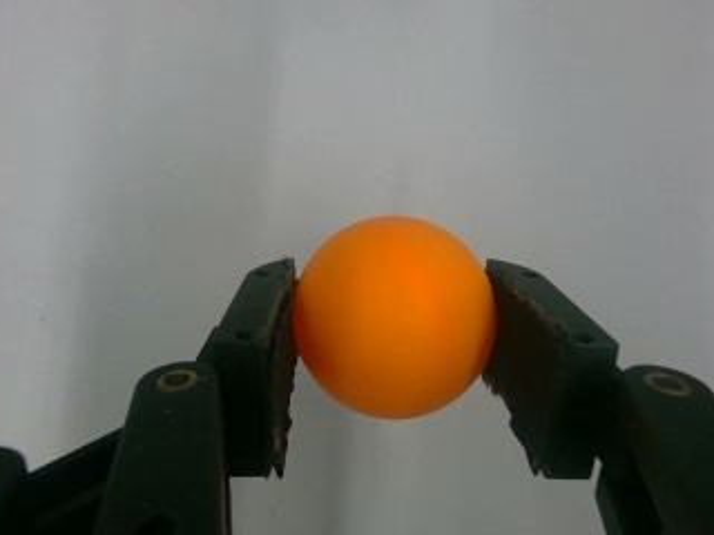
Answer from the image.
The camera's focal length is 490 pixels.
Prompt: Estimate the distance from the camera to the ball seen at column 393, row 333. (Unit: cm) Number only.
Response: 7.4

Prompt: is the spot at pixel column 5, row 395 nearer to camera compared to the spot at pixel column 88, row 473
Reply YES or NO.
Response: NO

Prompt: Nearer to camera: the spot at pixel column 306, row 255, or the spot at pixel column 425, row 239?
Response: spot at pixel column 425, row 239

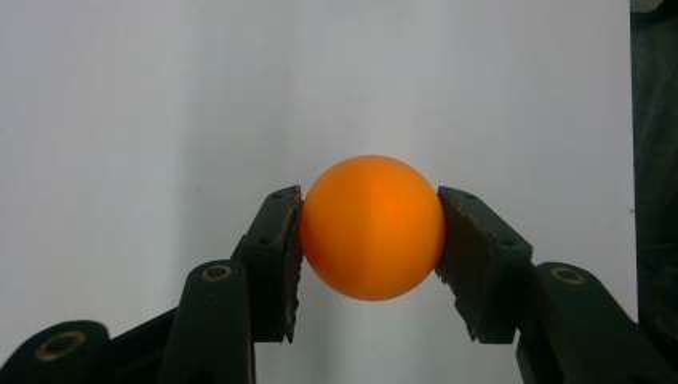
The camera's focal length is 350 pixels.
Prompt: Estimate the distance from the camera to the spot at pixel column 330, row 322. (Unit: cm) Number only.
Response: 21.5

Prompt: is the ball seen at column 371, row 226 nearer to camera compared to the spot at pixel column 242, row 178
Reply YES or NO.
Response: YES

